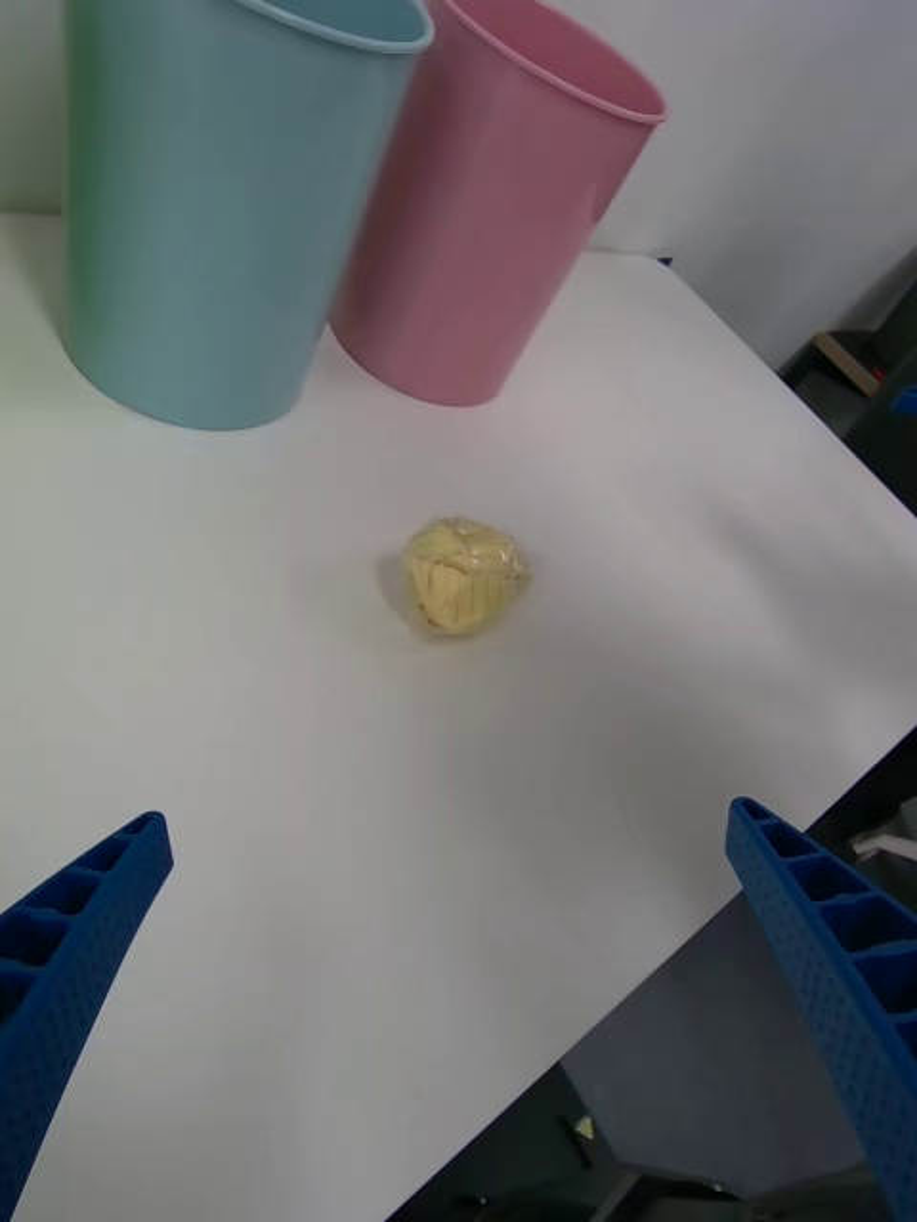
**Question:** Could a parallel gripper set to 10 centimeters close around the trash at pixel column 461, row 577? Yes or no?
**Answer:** yes

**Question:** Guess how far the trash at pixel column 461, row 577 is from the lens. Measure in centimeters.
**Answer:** 39 centimeters

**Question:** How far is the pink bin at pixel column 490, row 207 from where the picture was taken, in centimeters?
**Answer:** 45 centimeters

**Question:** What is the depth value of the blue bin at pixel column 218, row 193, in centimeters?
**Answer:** 34 centimeters

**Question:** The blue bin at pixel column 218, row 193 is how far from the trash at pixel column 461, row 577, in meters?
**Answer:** 0.21 meters

